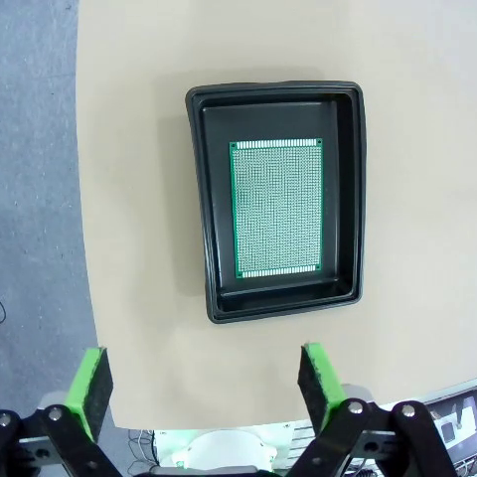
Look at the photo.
The true length of the green BCB, not its pixel size, is 0.119 meters.
The width across the green BCB works out to 0.080 meters.
The green BCB has a depth from the camera of 0.300 meters.
